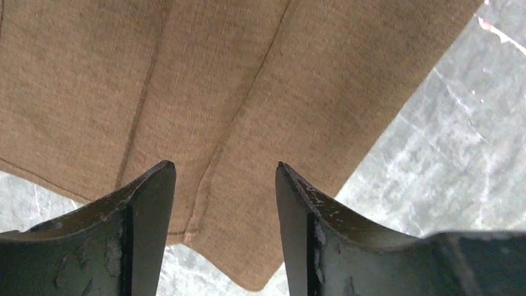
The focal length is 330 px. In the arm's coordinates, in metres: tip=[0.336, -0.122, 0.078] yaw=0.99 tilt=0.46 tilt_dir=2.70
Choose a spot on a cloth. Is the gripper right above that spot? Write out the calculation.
Cloth: pixel (228, 60)
Spot straight below the gripper: (235, 113)
Offset right in the image ≈ -0.005 m
Offset up in the image ≈ 0.035 m
Image right, in the arm's axes = (cos(yaw), sin(yaw)) = (cos(0.99), sin(0.99)) = (0.549, 0.836)
Image up, in the arm's axes = (-sin(yaw), cos(yaw)) = (-0.836, 0.549)
Move = offset right × image right + offset up × image up = -0.005 × (0.549, 0.836) + 0.035 × (-0.836, 0.549) = (-0.032, 0.015) m
New position = tip + move = (0.336, -0.122) + (-0.032, 0.015) = (0.304, -0.107) m
Distance to move = √((-0.032)² + 0.015²) = 0.035 m
Lined up (within 0.02 m)? 0.035 ≥ 0.02, so no
